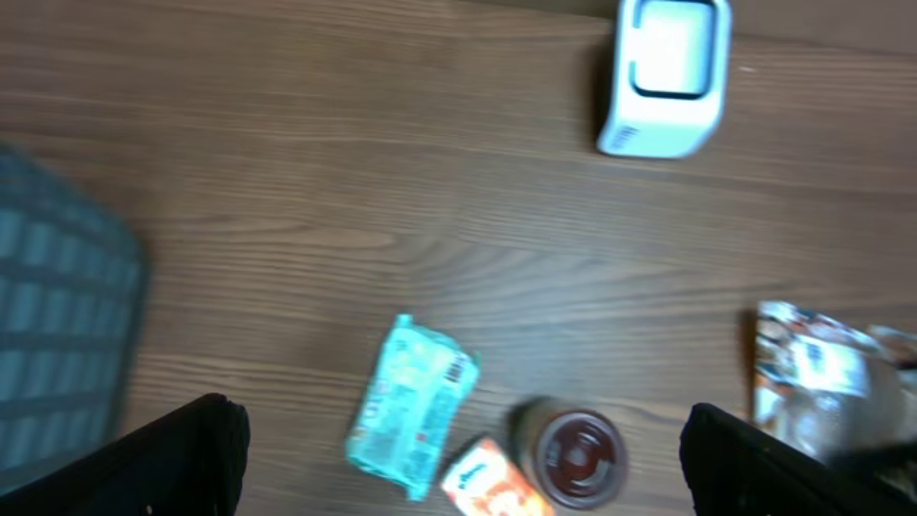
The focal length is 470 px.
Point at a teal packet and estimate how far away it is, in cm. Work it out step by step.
Position in the image: (427, 373)
Edge pixels: (380, 476), (442, 334)
Apparent size = √((442 - 380)² + (476 - 334)²) = 155 px
Actual size ≈ 11.5 cm
Depth = focal length × actual size / apparent size = 470 × 11.5 / 155 = 34.9 cm
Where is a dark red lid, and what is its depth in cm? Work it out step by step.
Position in the image: (581, 456)
Edge pixels: (535, 460), (626, 460)
Apparent size = 626 - 535 = 91 px
Actual size ≈ 6.1 cm
Depth = focal length × actual size / apparent size = 470 × 6.1 / 91 = 31.5 cm
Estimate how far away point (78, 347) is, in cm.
29.9
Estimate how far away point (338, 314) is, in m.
0.398
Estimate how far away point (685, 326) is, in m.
0.409
